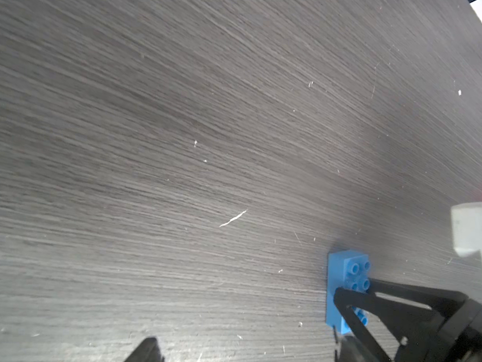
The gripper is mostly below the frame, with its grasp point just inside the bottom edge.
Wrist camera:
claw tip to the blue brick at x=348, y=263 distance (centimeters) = 16
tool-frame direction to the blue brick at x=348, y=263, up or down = down
